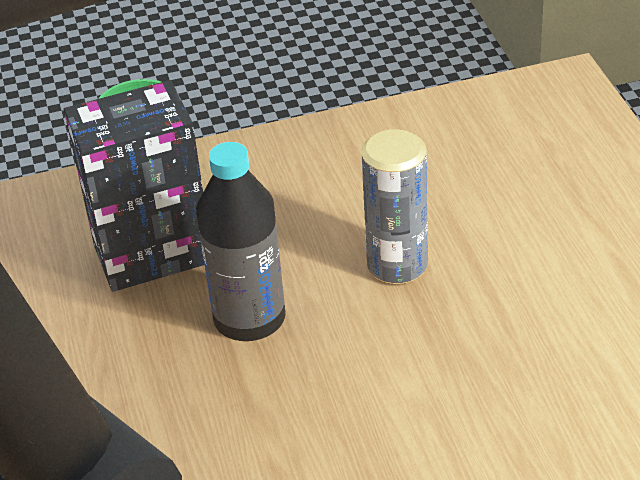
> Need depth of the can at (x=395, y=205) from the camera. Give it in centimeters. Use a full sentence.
The depth at the can at (x=395, y=205) is 118.4 centimetres.
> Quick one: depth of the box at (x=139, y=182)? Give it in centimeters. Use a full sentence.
The box at (x=139, y=182) sits 119.7 centimetres from the camera.
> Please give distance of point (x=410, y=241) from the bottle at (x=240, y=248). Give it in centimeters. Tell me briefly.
Straight-line distance, point (x=410, y=241) to the bottle at (x=240, y=248): 15.8 centimetres.
